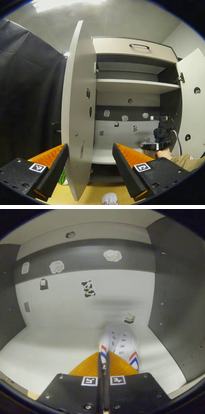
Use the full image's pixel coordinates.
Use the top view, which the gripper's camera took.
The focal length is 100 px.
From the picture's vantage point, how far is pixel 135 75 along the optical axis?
691 millimetres

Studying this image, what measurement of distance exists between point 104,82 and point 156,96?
19.59 inches

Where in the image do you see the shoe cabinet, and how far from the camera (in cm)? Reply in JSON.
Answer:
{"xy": [133, 84], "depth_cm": 45.1}

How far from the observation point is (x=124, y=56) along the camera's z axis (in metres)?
0.441

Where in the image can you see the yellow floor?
(96, 192)

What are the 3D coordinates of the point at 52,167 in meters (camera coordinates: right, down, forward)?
(-0.050, 0.080, 0.066)

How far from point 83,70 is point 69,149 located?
191 millimetres

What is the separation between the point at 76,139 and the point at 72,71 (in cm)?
14.3

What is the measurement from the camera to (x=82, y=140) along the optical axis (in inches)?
8.21

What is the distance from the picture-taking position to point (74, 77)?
0.506 feet

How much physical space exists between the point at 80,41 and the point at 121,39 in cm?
41.5

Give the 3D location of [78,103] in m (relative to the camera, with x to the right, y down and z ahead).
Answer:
(-0.047, 0.001, 0.179)

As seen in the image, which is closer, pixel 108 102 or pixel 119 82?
pixel 119 82

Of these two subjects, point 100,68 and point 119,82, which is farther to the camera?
point 100,68

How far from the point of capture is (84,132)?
22.3 centimetres

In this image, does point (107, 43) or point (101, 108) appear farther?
point (101, 108)

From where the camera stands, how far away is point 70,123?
138mm

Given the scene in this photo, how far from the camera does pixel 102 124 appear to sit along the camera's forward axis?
652mm

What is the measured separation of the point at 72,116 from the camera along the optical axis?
149 millimetres
